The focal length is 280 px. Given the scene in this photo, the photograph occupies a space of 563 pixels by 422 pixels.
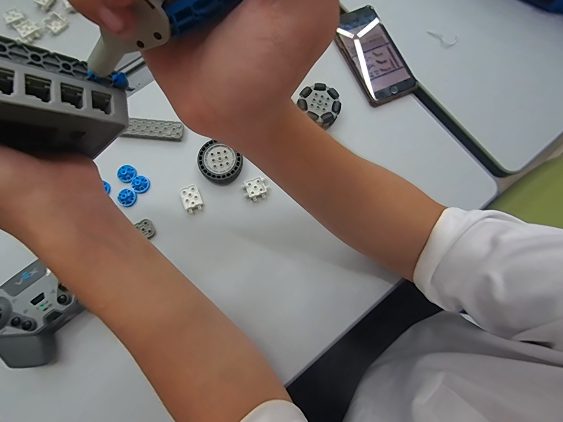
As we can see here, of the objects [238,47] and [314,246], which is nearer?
[238,47]

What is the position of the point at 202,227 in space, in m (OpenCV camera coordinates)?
(-0.108, 0.021, 0.379)

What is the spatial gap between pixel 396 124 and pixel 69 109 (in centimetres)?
41.4

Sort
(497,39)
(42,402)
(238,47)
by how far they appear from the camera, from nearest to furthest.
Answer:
1. (238,47)
2. (42,402)
3. (497,39)

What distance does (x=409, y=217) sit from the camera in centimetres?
25.6

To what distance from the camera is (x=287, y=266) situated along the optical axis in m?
0.383

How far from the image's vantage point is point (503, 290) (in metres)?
0.236

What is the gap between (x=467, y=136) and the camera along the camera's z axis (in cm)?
42.4

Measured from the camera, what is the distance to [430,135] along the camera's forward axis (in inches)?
16.78

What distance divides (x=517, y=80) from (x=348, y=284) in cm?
44.1

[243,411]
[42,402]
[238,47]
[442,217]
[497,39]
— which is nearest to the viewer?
[238,47]

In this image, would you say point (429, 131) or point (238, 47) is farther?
point (429, 131)

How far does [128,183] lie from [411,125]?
42.2cm

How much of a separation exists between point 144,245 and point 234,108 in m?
0.144

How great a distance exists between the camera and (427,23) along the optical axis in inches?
17.78

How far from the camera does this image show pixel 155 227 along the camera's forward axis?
37.2 centimetres

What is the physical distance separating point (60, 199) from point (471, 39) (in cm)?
58.4

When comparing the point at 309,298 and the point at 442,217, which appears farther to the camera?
the point at 309,298

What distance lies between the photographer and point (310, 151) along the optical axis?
0.611 ft

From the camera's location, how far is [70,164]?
0.168 meters

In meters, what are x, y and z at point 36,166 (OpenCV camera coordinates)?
(-0.136, -0.025, 0.147)

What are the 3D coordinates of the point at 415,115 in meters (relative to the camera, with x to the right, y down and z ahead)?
(0.201, -0.146, 0.426)

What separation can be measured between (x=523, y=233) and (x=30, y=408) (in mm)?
569
